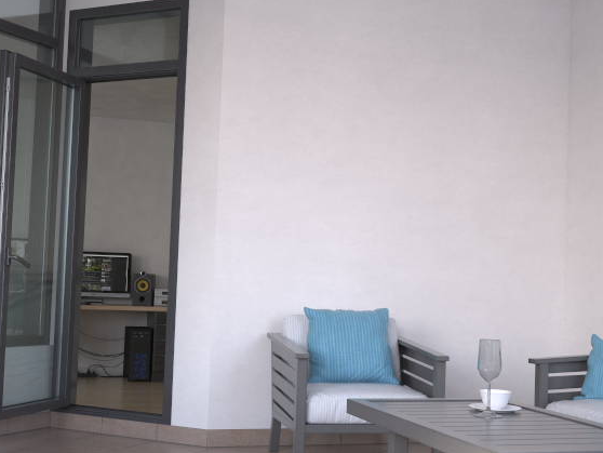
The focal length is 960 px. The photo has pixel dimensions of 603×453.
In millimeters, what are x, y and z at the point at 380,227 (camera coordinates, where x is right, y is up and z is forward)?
(478, -7, 5753)

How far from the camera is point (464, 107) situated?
235 inches

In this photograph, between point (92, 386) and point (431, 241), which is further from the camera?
point (92, 386)

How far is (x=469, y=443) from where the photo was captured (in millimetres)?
2900

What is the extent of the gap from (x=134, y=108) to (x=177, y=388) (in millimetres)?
4619

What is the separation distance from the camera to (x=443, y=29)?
594 centimetres

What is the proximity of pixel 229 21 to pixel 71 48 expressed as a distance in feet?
3.75

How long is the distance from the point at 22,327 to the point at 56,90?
1419 millimetres

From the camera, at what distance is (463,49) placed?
235 inches

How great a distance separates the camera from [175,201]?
5.59 m

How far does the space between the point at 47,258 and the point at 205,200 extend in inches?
40.5

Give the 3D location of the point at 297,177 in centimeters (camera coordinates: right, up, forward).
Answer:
(-2, 28, 561)

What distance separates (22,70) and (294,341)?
7.05ft

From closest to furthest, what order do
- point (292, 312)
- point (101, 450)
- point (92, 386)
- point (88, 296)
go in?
point (101, 450) < point (292, 312) < point (92, 386) < point (88, 296)

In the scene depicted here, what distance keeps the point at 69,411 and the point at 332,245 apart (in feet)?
6.21

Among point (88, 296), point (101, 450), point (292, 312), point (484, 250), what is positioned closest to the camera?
point (101, 450)

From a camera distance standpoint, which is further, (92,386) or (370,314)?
(92,386)

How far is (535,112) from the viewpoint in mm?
6110

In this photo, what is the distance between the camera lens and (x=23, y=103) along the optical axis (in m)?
5.42

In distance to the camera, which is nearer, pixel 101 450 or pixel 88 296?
pixel 101 450

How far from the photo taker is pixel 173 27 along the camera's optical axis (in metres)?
5.72

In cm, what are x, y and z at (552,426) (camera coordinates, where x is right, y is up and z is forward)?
(88, -70, 335)

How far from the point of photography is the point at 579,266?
5.97 metres
